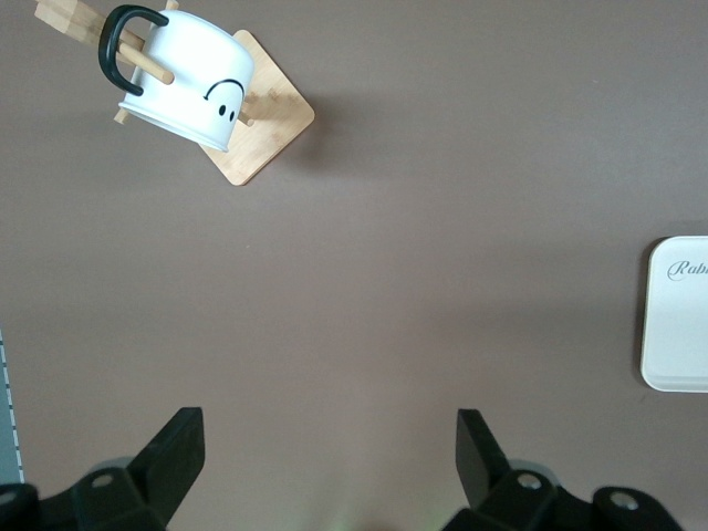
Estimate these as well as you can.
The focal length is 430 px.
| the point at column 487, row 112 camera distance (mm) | 587 |
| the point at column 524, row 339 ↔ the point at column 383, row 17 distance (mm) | 497 |
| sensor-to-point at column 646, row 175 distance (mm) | 574 |
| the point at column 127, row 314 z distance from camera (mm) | 698 |
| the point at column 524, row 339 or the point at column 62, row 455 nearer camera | point at column 524, row 339 |
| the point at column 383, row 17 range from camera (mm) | 584 |
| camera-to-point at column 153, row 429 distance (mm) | 726 |
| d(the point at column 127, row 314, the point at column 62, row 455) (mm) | 301 |
